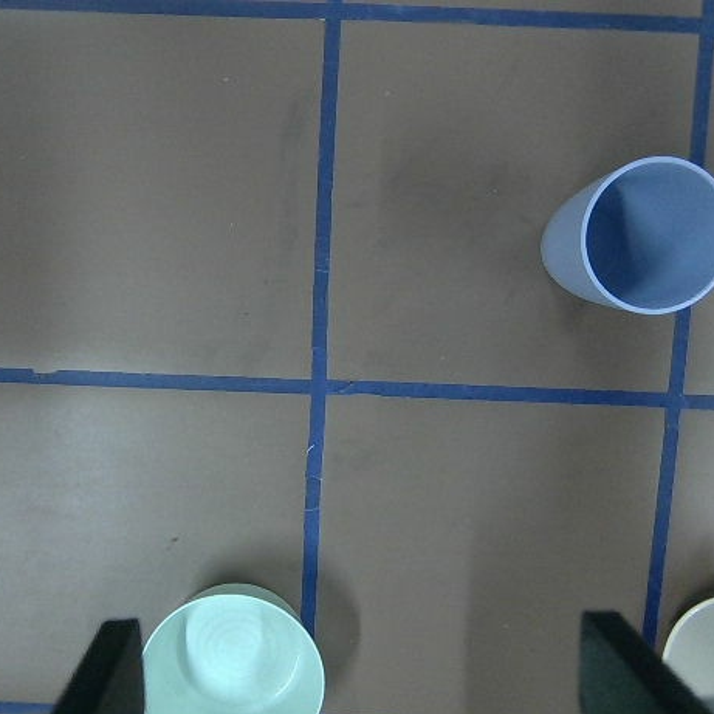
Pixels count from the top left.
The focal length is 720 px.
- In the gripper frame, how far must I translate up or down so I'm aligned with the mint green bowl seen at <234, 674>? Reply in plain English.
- 190 mm down.
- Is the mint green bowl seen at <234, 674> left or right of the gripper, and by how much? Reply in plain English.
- 61 mm to the left, more or less.
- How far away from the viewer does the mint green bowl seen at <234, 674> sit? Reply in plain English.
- I'd estimate 502 mm.
